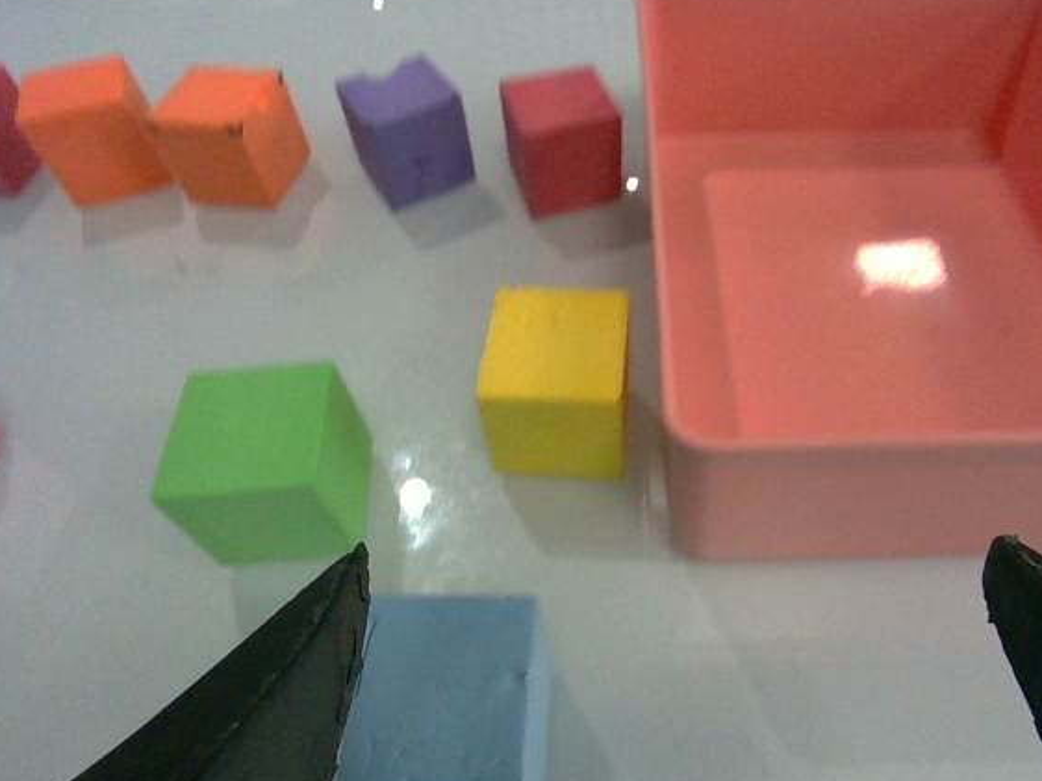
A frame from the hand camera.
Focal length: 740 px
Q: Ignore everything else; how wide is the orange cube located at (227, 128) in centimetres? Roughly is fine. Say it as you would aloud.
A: Nine centimetres
